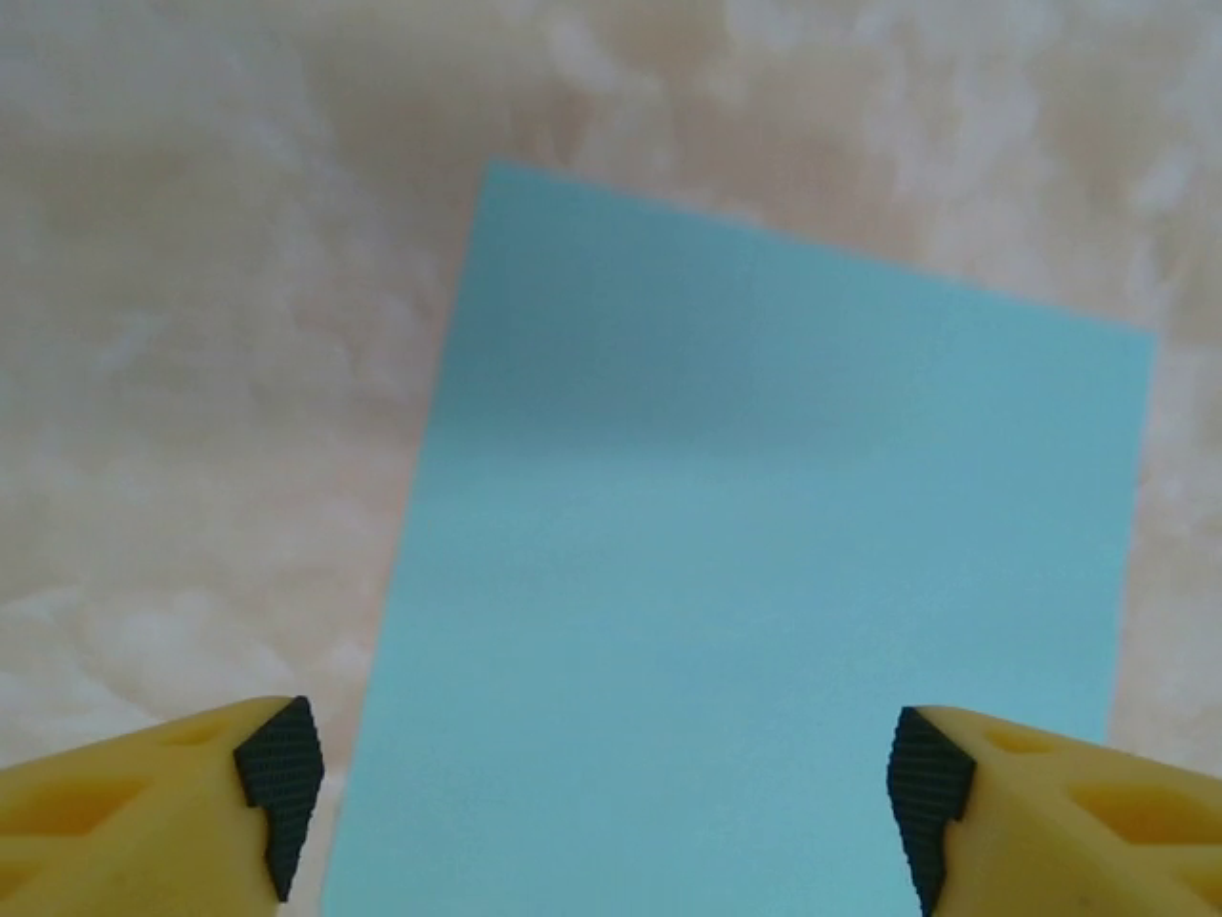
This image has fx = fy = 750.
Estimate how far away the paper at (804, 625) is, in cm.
20.5
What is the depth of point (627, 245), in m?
0.197
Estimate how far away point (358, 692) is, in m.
0.180
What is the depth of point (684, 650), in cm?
19.2
